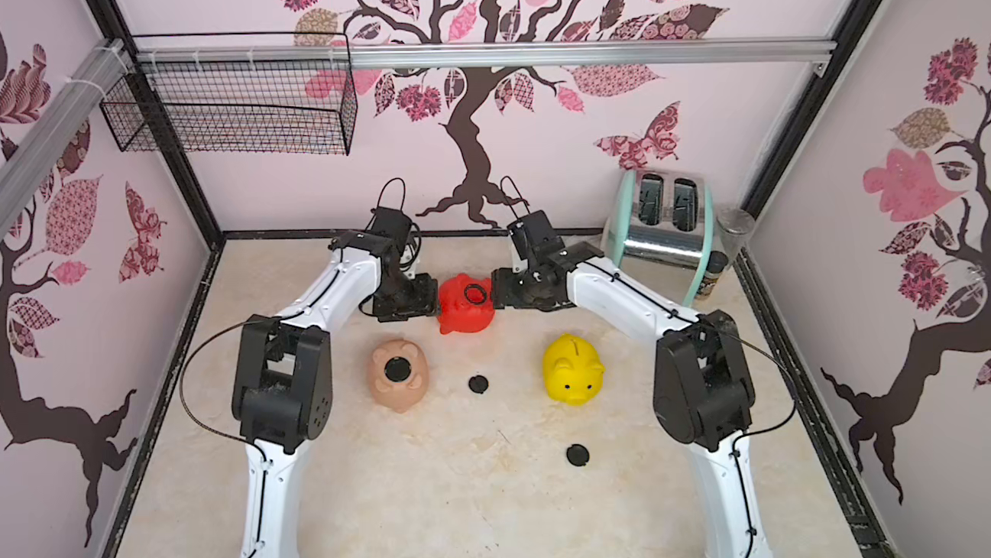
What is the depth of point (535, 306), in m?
0.895
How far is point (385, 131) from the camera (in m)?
1.085
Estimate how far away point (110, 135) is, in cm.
85.2
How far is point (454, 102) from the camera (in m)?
1.048
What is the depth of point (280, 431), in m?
0.597
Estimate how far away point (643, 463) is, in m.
0.904
